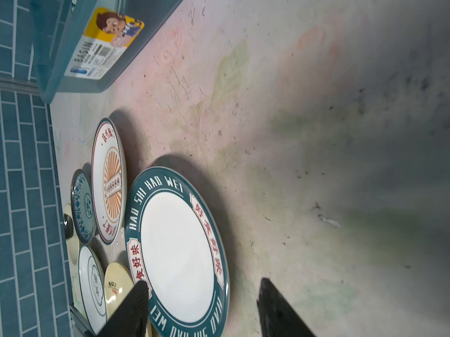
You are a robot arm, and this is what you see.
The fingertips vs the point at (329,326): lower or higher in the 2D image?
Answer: higher
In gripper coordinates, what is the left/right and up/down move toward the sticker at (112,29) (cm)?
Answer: 8.5 cm to the left; 11.7 cm up
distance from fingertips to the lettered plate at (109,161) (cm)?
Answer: 29.3 cm
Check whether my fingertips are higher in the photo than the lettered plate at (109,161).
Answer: no
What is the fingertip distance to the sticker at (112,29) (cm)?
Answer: 22.4 cm
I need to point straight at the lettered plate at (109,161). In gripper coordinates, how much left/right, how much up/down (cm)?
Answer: 15.1 cm to the left; 4.7 cm down
